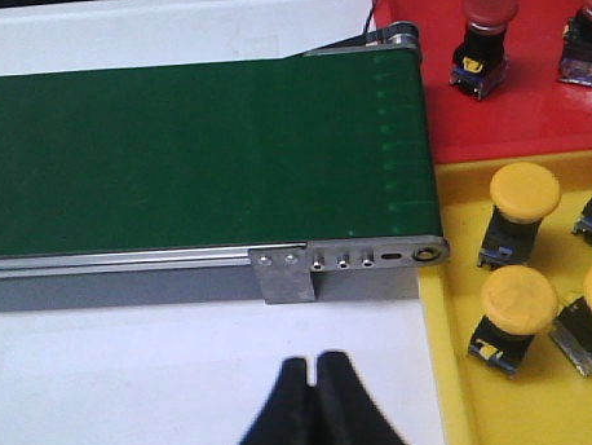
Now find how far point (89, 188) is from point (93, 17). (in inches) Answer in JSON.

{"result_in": 10.4}

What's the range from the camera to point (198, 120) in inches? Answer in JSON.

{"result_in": 16.4}

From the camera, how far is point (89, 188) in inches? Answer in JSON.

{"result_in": 15.6}

